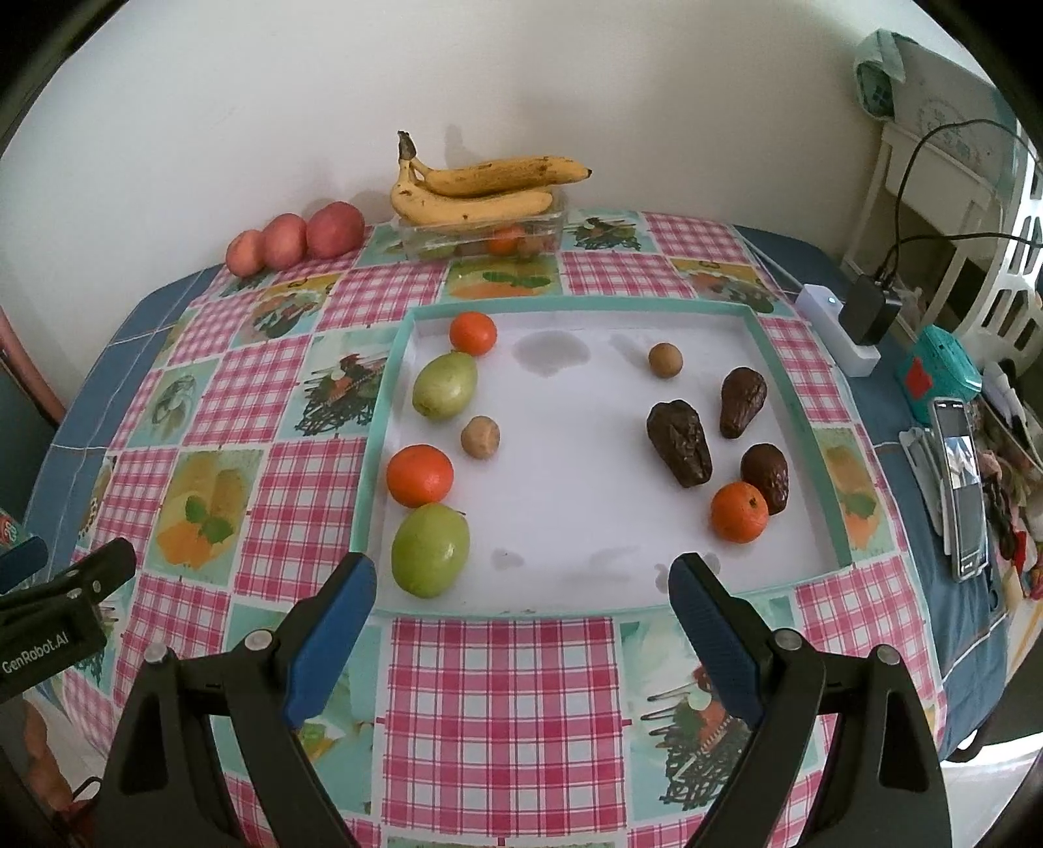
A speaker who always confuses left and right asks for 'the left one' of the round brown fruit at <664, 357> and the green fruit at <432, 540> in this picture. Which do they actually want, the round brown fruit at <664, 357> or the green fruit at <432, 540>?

the round brown fruit

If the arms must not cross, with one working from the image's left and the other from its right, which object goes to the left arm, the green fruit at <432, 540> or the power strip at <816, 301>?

the green fruit

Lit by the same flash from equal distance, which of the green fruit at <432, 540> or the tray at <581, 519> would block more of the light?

the tray

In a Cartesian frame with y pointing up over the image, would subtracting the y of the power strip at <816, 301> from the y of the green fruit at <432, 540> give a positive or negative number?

negative

